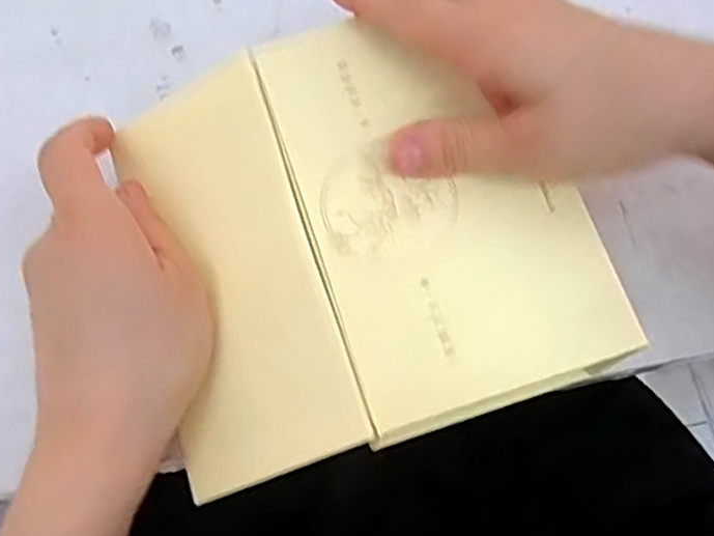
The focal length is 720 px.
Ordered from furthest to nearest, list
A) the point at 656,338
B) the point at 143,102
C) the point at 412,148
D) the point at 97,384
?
the point at 143,102 > the point at 656,338 > the point at 412,148 > the point at 97,384

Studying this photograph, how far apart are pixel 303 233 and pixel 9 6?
21.9 centimetres

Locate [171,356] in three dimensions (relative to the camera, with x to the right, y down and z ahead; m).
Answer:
(-0.063, 0.030, 0.242)

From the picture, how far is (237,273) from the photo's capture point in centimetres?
26.8

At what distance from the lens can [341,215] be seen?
26.5cm

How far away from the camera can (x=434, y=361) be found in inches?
9.76

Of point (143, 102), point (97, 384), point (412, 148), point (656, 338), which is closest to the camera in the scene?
point (97, 384)

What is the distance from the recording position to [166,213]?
28.4 centimetres

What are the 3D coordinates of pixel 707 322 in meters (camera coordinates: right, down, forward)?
(0.153, 0.024, 0.314)

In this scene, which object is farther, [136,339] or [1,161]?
[1,161]

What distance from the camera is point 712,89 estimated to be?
0.741ft

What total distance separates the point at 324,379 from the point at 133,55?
0.666 ft

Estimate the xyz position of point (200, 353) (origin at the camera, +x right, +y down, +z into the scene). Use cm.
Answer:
(-5.5, 3.0, 25.1)

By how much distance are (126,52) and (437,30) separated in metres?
0.171

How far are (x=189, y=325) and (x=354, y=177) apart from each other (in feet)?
0.266

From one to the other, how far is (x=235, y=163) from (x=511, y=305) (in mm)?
116

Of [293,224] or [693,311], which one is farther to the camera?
[693,311]

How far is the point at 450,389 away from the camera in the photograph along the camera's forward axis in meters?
0.245

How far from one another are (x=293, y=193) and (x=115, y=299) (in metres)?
0.074

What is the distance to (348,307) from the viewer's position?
10.00 inches

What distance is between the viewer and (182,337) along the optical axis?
0.808ft

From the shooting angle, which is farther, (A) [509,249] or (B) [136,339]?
(A) [509,249]

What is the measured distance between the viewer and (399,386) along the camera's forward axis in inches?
9.67
